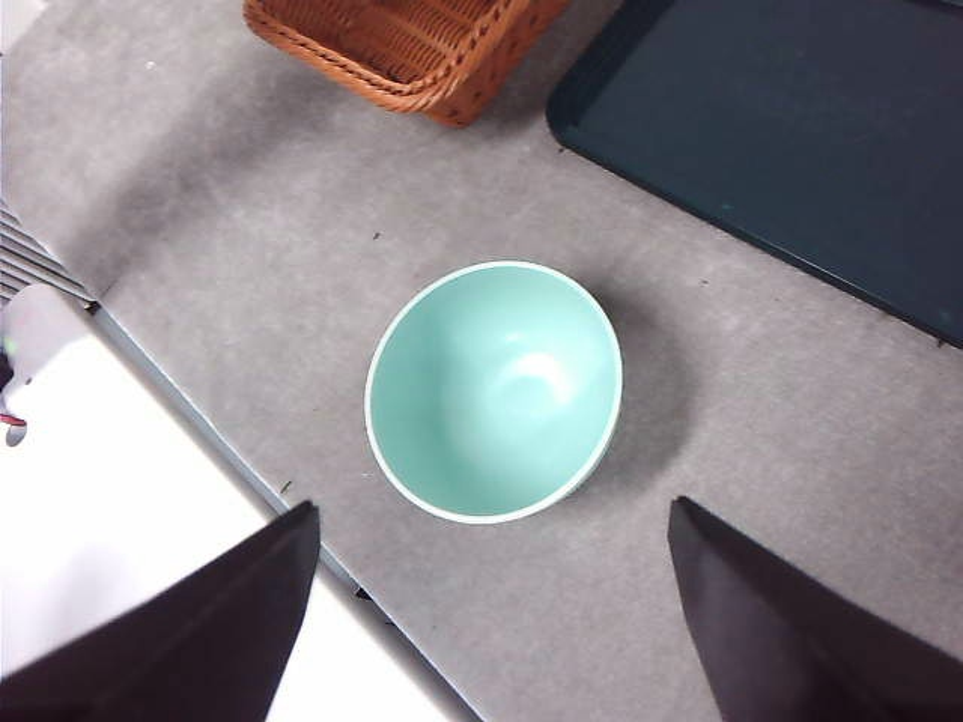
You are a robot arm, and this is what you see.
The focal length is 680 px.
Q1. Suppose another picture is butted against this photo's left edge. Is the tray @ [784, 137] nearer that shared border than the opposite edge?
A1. No

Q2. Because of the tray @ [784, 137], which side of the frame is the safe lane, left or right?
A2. Left

